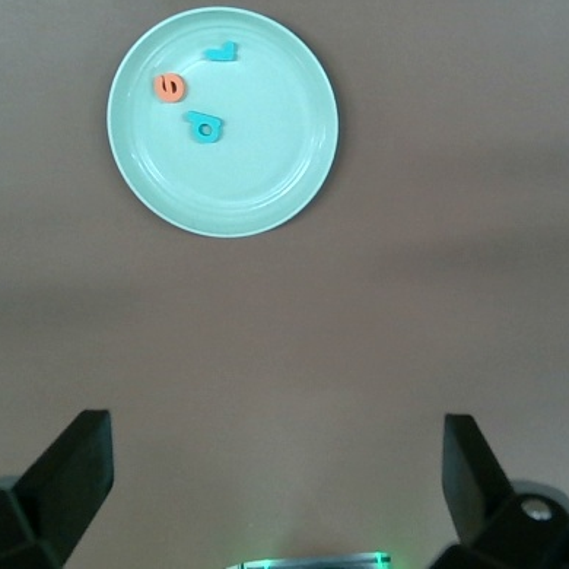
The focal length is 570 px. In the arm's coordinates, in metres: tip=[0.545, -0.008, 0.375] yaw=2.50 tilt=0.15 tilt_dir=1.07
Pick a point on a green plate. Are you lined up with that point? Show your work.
Green plate: at (258, 175)
Going straight down, the gripper lands at: (295, 182)
Error right in the picture ≈ -0.034 m
Error up in the picture ≈ 0.005 m
Picture right, in the arm's axes = (cos(yaw), sin(yaw)) = (cos(2.50), sin(2.50)) = (-0.801, 0.598)
Picture up, in the arm's axes = (-sin(yaw), cos(yaw)) = (-0.598, -0.801)
Move = error right * picture right + error up * picture up = -0.034 * (-0.801, 0.598) + 0.005 * (-0.598, -0.801) = (0.024, -0.024) m
New position = tip + move = (0.545, -0.008) + (0.024, -0.024) = (0.569, -0.032) m
Length of the move = sqrt(0.024^2 + (-0.024)^2) = 0.034 m
Lined up (within 0.02 m)? 0.034 >= 0.02, so no
